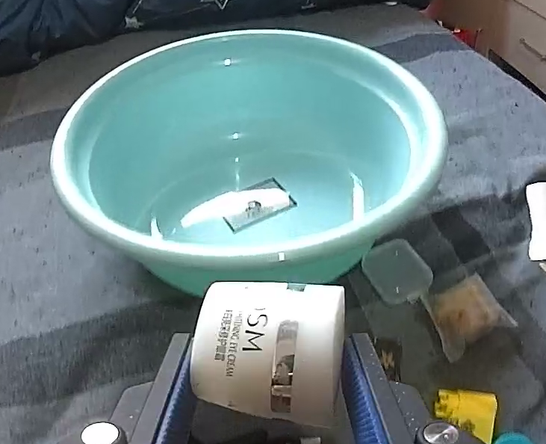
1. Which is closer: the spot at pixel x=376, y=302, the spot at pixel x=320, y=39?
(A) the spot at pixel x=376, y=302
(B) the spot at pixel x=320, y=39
(A) the spot at pixel x=376, y=302
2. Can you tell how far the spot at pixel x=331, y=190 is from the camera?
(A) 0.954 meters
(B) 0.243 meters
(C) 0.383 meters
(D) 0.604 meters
(C) 0.383 meters
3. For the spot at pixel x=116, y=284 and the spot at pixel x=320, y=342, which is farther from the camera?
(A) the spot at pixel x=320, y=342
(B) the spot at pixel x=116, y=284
(B) the spot at pixel x=116, y=284
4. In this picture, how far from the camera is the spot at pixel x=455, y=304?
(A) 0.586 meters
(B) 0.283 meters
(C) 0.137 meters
(B) 0.283 meters
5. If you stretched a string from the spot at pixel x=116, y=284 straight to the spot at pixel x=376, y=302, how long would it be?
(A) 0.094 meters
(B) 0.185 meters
(B) 0.185 meters
